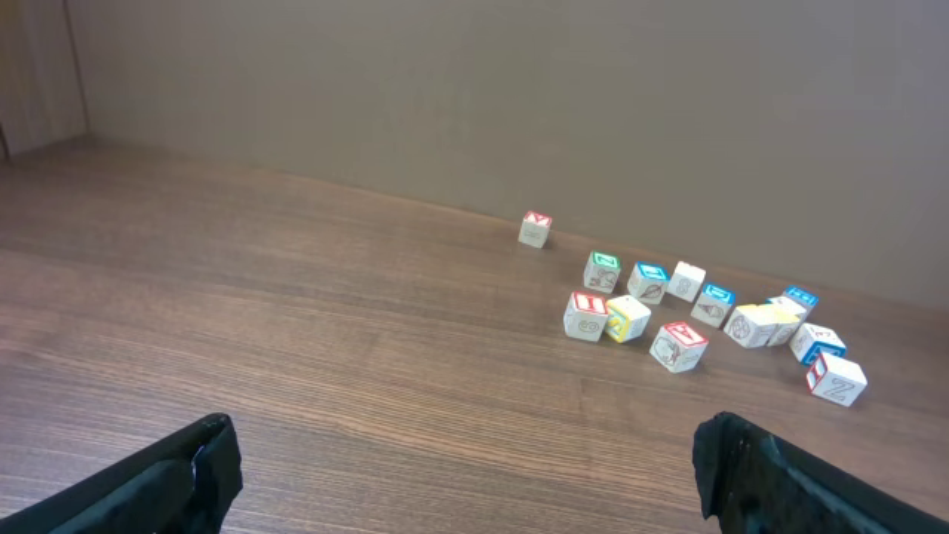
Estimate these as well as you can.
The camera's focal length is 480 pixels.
**Question:** How far must the arm move sideways so the gripper is aligned with the pale bird-marked cube at (835, 376)?
[A] 31 centimeters to the right
[B] 31 centimeters to the left
**Answer:** A

**Question:** How far in front of the end effector tip, along its axis, is the pale bird-marked cube at (835, 376)?
[A] 39 centimeters
[B] 26 centimeters
[C] 58 centimeters
**Answer:** B

